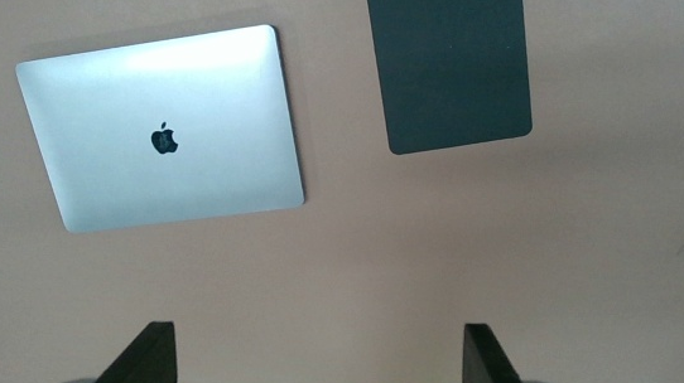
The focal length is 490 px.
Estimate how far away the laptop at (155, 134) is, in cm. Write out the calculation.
Actual size ≈ 30.4 cm
Edge pixels: (41, 152), (290, 114)
Size in pixels = √((290 - 41)² + (152 - 114)²) = 252 px
Distance from the camera = focal length · actual size / size in pixels = 490 · 30.4 / 252 = 59.1 cm
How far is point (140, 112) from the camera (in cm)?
55.9
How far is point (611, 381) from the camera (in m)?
0.646
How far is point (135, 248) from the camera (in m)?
0.617
